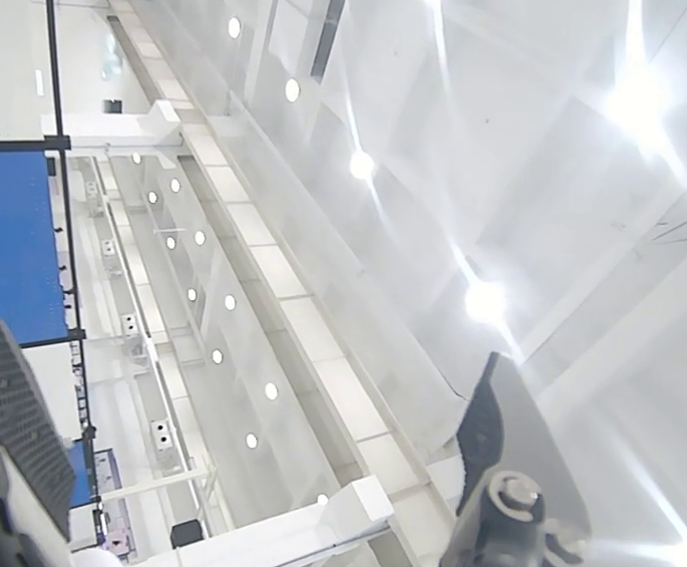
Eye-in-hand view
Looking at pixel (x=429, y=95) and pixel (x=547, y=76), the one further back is pixel (x=429, y=95).
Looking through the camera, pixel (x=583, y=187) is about 400 cm away.
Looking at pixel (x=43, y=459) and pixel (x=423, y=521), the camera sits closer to pixel (x=43, y=459).
